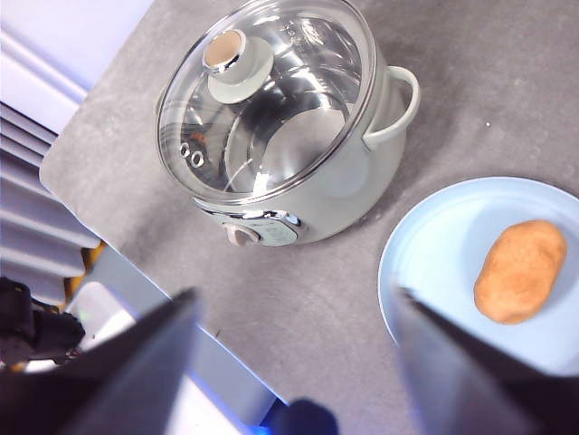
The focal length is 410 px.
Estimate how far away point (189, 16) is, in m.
0.74
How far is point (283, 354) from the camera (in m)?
0.44
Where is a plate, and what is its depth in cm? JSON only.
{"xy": [434, 263], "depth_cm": 39.9}
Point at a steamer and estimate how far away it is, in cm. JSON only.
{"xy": [298, 173], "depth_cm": 34.4}
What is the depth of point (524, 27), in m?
0.45
